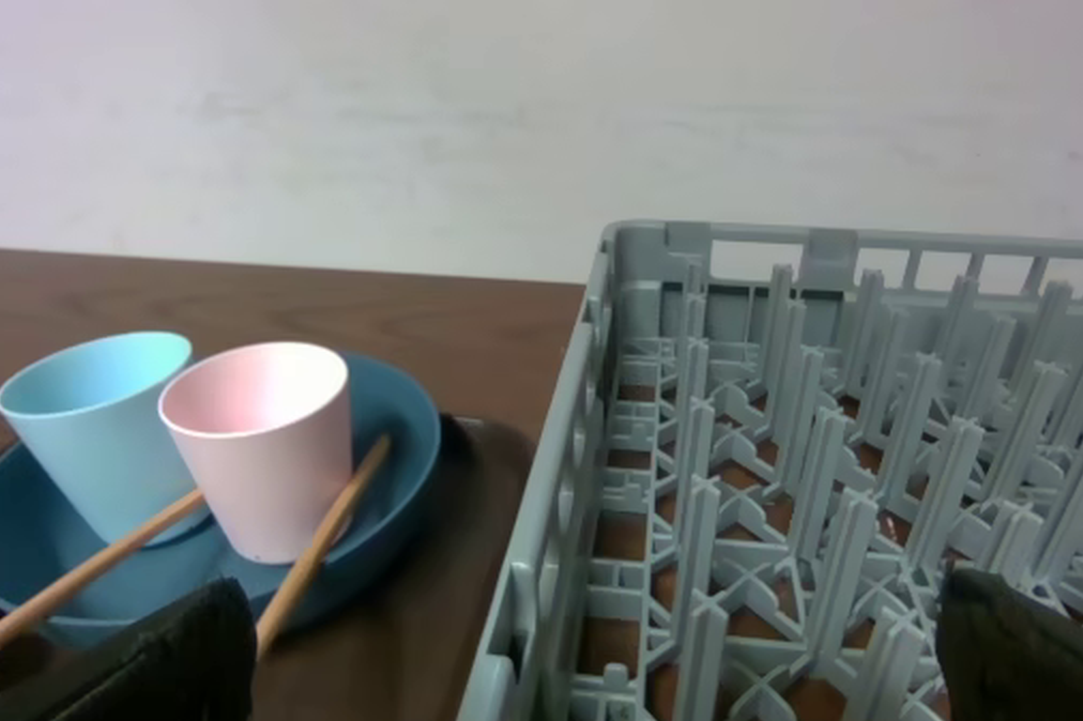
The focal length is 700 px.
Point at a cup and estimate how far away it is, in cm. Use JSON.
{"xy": [255, 405], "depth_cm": 32.3}
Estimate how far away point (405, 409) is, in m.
0.37
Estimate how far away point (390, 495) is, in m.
0.34
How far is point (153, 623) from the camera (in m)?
0.08
